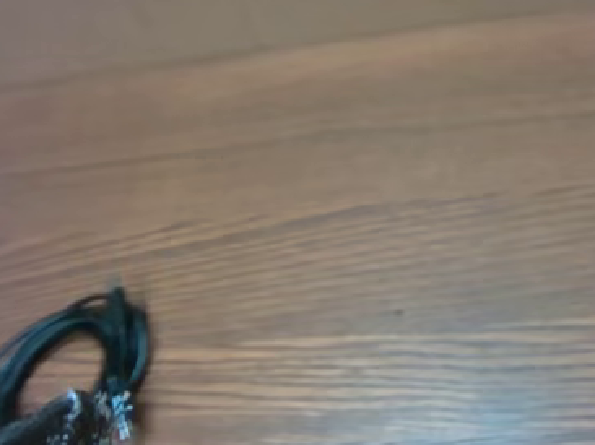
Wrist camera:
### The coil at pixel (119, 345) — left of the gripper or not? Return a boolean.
true

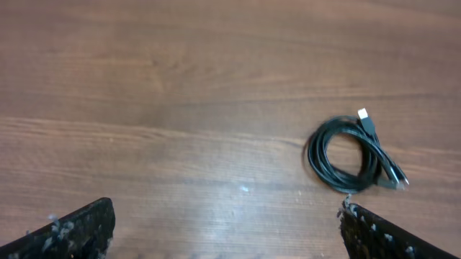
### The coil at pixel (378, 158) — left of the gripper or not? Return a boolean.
false

